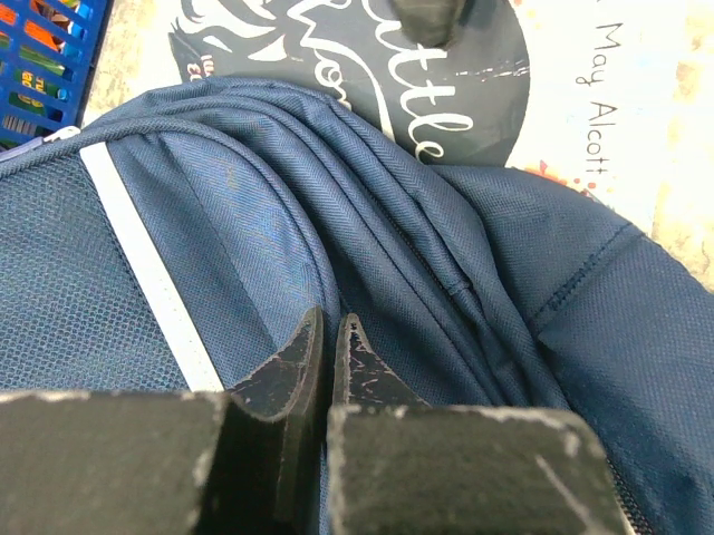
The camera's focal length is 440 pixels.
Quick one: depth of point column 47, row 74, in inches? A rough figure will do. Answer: 12 inches
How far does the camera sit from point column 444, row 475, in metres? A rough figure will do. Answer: 0.03 metres
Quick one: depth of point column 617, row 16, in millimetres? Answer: 176 millimetres
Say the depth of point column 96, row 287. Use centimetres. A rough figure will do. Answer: 15 centimetres
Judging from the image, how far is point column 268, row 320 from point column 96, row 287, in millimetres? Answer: 61 millimetres
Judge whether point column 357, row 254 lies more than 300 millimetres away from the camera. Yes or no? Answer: No
